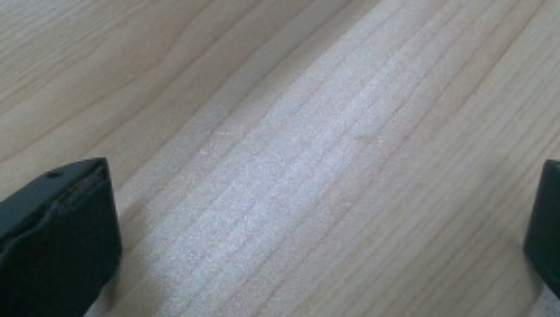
Determine whether the spot at x=355, y=68 is located at a distance greater than 5 cm from the camera.
(A) No
(B) Yes
=> (B) Yes
the spot at x=201, y=308 vs the spot at x=358, y=6, which is further away
(A) the spot at x=358, y=6
(B) the spot at x=201, y=308
=> (A) the spot at x=358, y=6
What is the Euclidean distance between the spot at x=47, y=302 and the spot at x=114, y=316? Roughly is fine.
=> 3 cm.
Which lies at a shorter distance from the camera: the spot at x=489, y=79 or the spot at x=47, y=302?
(A) the spot at x=47, y=302
(B) the spot at x=489, y=79
=> (A) the spot at x=47, y=302
What distance separates the spot at x=445, y=227 from the camera?
(A) 19 cm
(B) 10 cm
=> (B) 10 cm
Based on this photo, what's the distance between the spot at x=489, y=79 and the spot at x=355, y=68?
(A) 2 cm
(B) 7 cm
(C) 12 cm
(D) 4 cm
=> (D) 4 cm
